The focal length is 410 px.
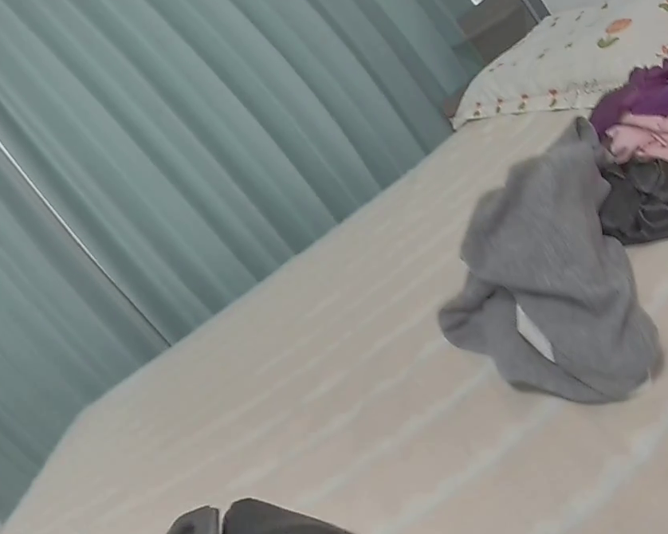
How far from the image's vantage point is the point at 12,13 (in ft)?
3.615

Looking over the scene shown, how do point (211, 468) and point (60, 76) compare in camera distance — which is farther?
point (60, 76)

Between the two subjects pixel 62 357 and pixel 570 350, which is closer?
pixel 570 350

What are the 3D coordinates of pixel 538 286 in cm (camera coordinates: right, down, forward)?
(14.7, 1.2, 29.3)

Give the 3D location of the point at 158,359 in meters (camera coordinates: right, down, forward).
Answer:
(-0.525, 0.283, 1.150)

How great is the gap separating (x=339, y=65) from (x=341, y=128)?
0.221m

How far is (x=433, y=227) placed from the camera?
716 millimetres

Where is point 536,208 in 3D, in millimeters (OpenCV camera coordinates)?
(159, -46, 320)

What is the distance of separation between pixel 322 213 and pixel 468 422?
122.9 centimetres

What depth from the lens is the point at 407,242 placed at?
28.79 inches

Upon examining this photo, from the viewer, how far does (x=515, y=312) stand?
342 millimetres

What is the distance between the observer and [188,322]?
4.939 ft

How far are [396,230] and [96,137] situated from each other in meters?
1.131

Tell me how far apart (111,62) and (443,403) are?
4.888ft

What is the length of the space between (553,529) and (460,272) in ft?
1.169

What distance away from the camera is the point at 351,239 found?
0.965 m

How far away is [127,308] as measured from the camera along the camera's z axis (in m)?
1.444

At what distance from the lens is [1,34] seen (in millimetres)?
1109

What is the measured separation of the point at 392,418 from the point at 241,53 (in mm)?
1337

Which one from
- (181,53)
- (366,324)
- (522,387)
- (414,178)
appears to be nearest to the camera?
(522,387)

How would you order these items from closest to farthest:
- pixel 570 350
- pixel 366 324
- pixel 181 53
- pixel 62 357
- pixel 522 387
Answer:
pixel 570 350, pixel 522 387, pixel 366 324, pixel 181 53, pixel 62 357

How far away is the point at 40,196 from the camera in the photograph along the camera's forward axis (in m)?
1.282

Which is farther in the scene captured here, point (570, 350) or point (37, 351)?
point (37, 351)
